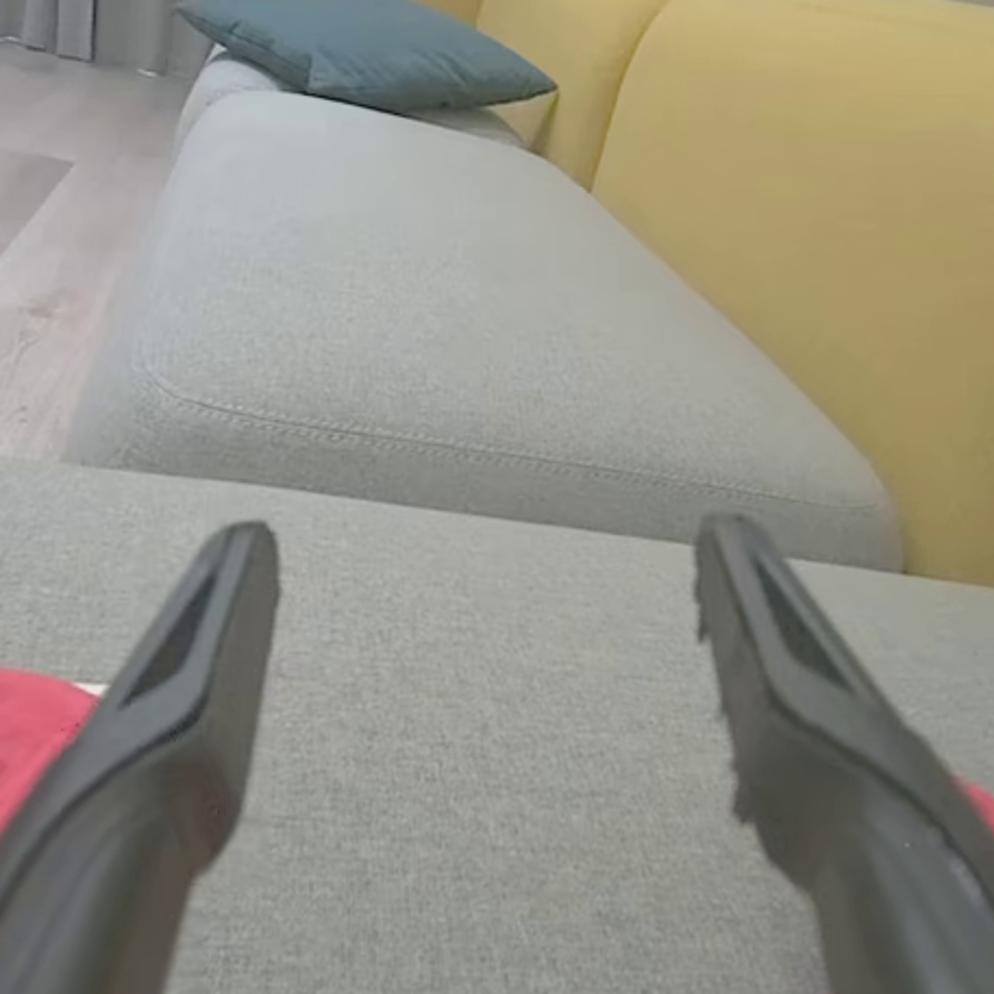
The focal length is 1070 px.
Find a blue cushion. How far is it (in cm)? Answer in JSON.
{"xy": [366, 51], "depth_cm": 164.3}
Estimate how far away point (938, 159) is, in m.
0.85
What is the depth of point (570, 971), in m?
0.26
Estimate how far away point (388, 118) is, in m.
1.56
